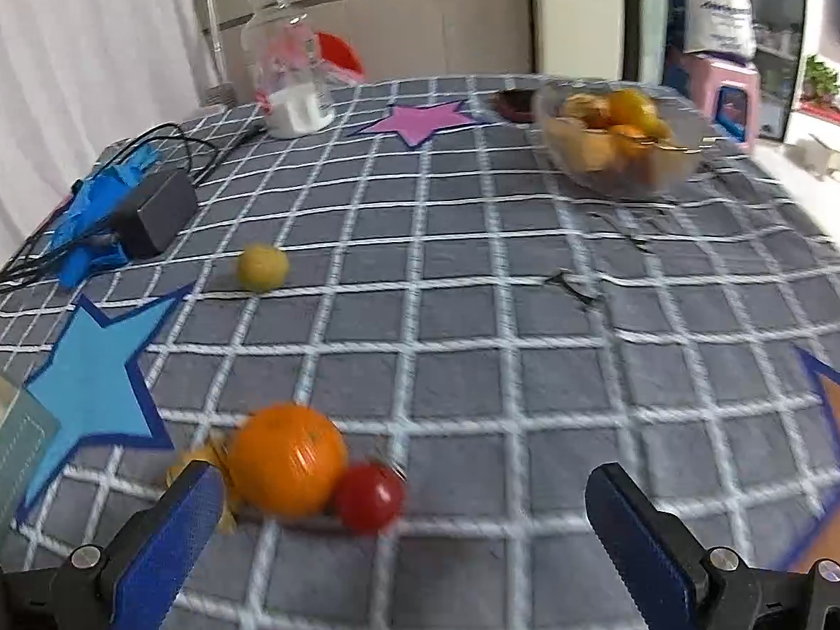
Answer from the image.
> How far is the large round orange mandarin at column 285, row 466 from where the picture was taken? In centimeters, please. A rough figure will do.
13 cm
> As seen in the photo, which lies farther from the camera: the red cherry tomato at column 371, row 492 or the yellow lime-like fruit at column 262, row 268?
the yellow lime-like fruit
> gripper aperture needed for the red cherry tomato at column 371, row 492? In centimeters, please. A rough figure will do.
2 cm
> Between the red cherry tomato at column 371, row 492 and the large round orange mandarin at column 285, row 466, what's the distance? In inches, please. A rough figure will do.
1 in
